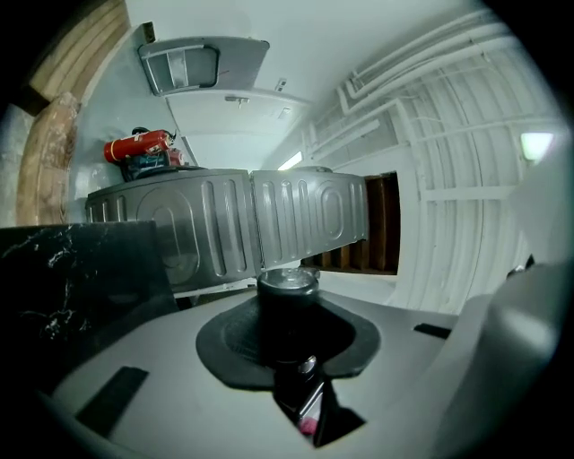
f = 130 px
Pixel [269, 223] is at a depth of 62 cm.
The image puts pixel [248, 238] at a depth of 59 cm.
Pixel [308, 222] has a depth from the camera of 71 cm.
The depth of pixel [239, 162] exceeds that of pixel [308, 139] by 124 cm.
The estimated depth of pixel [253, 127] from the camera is 215 cm.
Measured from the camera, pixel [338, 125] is 166 cm away.
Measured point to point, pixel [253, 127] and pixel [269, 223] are 241 cm apart.
